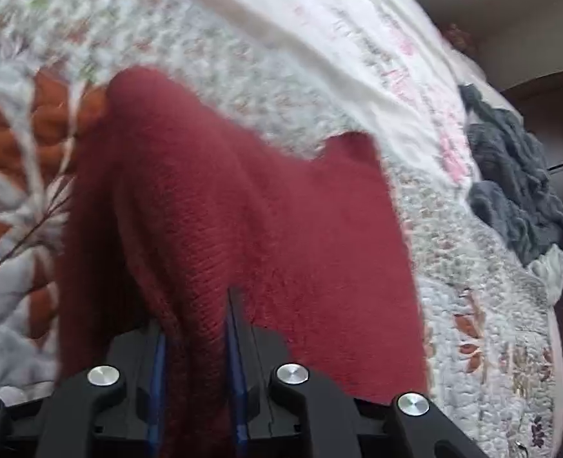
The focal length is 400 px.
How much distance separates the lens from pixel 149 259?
0.341 feet

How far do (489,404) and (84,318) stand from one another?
2.107ft

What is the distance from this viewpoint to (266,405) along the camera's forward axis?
72mm

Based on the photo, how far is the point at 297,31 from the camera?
441 millimetres

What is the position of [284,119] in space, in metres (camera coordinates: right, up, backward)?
(0.005, 0.098, -0.349)

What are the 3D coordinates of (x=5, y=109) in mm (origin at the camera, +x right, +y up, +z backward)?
(-130, 57, -149)

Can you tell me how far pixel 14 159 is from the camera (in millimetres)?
148

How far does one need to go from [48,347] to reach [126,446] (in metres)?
0.11

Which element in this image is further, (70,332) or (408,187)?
(408,187)

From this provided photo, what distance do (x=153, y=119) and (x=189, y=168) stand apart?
2.2 centimetres

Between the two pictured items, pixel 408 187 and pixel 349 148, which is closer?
pixel 349 148

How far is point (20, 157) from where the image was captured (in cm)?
15.1

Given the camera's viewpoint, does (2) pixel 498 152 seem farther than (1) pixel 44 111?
Yes

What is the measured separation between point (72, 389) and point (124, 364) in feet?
0.05

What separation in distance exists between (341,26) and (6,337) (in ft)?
2.09

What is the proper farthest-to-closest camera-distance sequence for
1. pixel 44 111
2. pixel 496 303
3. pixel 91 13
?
pixel 496 303
pixel 91 13
pixel 44 111

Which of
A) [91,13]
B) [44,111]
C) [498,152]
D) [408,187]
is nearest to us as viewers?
[44,111]

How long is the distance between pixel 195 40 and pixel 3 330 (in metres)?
0.27

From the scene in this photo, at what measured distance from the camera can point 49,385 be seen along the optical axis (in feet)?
0.44

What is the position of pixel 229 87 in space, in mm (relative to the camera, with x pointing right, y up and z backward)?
(-40, 117, -313)

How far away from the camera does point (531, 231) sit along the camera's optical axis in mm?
980

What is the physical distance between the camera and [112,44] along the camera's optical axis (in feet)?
0.73

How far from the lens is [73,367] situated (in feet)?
0.44
